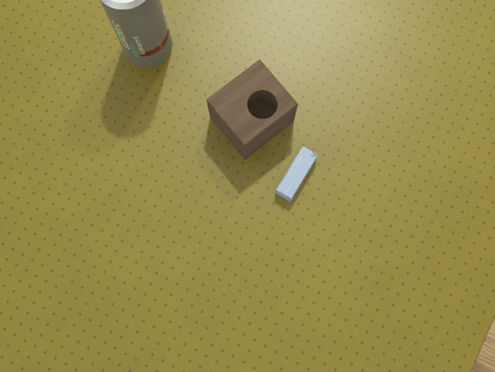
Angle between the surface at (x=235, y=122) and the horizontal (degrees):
0
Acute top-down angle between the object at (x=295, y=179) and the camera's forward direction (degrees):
32
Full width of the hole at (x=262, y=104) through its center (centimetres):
3.0
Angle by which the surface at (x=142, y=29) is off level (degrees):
90
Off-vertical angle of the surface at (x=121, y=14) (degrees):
0
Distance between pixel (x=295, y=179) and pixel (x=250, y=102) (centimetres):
9.0
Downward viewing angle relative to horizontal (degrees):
78
